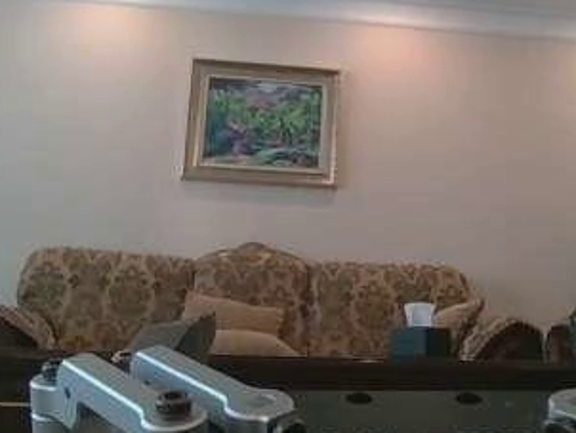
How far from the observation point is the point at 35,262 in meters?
3.420

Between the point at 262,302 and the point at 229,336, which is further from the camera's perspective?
the point at 262,302

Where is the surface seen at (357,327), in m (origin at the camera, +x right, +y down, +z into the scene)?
(0.318, 0.489, 3.373)

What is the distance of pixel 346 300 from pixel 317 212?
0.573 meters

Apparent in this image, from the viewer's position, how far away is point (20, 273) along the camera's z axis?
3.674m

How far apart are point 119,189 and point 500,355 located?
2018 millimetres

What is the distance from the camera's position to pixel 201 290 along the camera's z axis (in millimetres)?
3437

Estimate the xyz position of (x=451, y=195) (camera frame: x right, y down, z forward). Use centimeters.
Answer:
(85.9, -11.3, 386.4)

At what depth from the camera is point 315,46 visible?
3988mm

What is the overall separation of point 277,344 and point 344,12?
208.9cm

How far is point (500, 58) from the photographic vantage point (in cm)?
404.8

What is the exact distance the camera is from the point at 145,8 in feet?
13.025

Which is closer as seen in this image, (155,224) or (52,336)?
(52,336)

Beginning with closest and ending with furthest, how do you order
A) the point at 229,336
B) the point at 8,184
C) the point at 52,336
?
the point at 229,336, the point at 52,336, the point at 8,184

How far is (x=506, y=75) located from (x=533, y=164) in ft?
1.739

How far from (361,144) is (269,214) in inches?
23.94

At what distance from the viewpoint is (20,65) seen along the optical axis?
3.868 meters

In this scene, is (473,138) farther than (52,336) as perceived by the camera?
Yes

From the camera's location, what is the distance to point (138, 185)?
3789mm

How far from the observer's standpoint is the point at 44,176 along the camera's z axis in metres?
3.770

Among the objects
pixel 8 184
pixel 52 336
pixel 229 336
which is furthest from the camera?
pixel 8 184

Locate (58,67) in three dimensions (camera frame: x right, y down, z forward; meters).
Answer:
(-1.164, -0.767, 3.878)

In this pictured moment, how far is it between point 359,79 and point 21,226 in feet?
6.052
